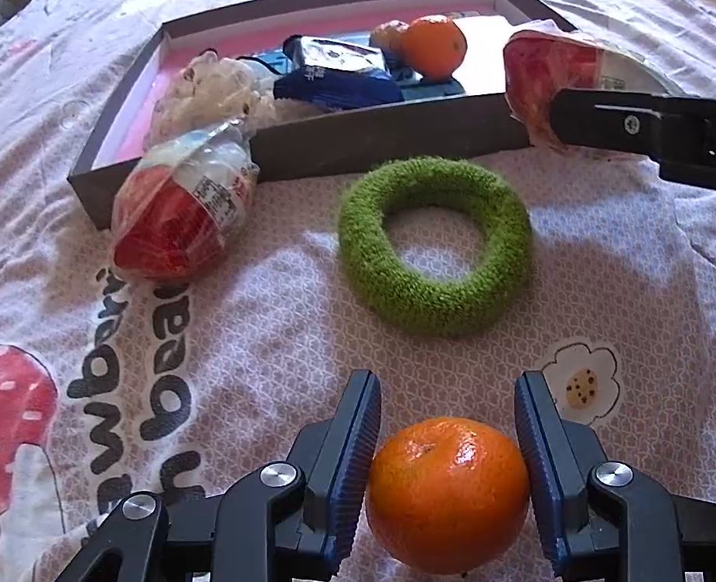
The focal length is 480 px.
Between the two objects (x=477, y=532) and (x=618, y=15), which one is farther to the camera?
(x=618, y=15)

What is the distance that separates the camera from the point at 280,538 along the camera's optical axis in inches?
2.85

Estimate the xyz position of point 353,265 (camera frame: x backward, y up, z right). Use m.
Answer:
(-0.161, 0.009, -0.001)

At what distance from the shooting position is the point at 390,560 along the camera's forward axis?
120 mm

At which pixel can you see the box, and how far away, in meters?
(383, 148), 0.217 meters

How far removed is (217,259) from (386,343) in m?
0.084

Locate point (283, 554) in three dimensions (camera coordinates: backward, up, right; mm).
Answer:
(-70, -43, -14)

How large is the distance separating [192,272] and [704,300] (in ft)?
0.668

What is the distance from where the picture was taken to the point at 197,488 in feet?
0.460

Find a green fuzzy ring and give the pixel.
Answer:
(434, 245)

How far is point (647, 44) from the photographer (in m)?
0.293

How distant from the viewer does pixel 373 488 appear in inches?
3.95

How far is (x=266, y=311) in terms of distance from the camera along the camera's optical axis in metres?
0.174

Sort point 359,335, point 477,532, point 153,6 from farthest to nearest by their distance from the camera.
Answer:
point 153,6
point 359,335
point 477,532

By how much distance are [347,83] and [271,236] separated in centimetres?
8.6

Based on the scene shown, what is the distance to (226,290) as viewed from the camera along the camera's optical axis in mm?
183

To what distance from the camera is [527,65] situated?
0.146 meters

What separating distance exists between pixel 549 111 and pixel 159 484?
17.8 centimetres

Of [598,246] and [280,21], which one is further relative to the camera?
[280,21]

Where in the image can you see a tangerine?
[448,496]
